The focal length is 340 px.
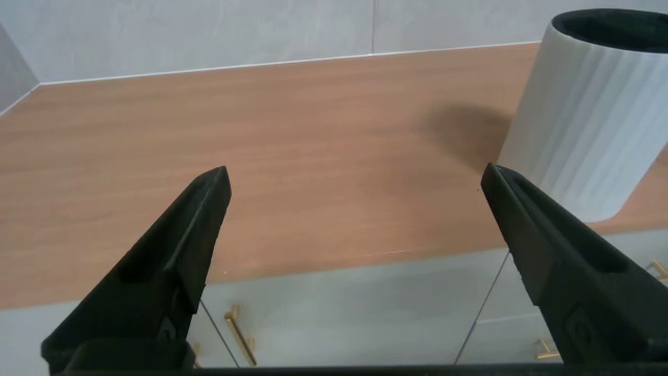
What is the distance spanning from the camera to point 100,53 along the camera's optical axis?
2.437ft

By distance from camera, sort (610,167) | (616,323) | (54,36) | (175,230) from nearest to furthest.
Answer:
(616,323) < (175,230) < (610,167) < (54,36)

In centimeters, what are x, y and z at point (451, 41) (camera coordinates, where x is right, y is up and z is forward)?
(29.1, 36.5, 82.5)

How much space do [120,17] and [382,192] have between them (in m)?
0.670

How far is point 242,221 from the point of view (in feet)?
1.415

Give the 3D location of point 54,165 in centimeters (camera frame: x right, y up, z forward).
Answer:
(-44.7, 4.0, 53.9)

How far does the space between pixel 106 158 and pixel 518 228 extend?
0.617 m

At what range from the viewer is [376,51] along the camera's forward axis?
0.821 m

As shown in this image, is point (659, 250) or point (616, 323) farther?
point (659, 250)

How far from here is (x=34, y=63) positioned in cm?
74.0

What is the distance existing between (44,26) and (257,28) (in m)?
0.434

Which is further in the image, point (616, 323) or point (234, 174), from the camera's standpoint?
point (234, 174)

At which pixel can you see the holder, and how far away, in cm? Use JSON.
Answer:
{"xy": [590, 115], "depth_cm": 31.3}

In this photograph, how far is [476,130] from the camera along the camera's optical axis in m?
0.564

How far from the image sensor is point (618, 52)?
277mm

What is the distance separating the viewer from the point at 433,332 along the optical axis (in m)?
0.562

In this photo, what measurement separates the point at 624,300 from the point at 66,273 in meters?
0.491

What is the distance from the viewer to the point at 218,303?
38.8 centimetres
